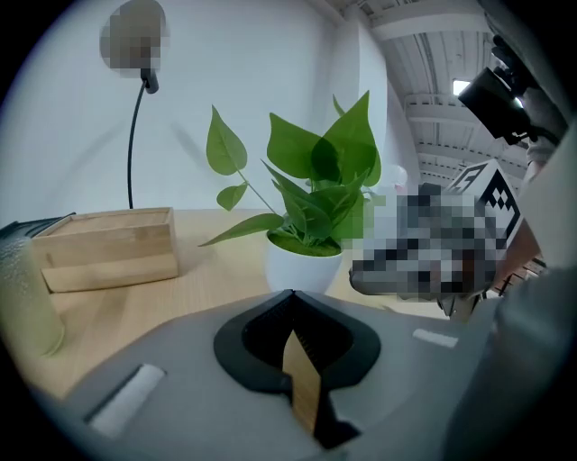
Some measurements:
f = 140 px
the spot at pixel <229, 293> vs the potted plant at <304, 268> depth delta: 1 inch.
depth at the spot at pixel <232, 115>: 19 inches.
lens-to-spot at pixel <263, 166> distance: 25 inches.
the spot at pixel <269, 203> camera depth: 29 inches.
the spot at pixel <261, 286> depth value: 7 inches.
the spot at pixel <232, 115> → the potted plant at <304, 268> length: 27 inches.
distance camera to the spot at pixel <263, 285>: 7 inches.
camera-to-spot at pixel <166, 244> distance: 5 inches.
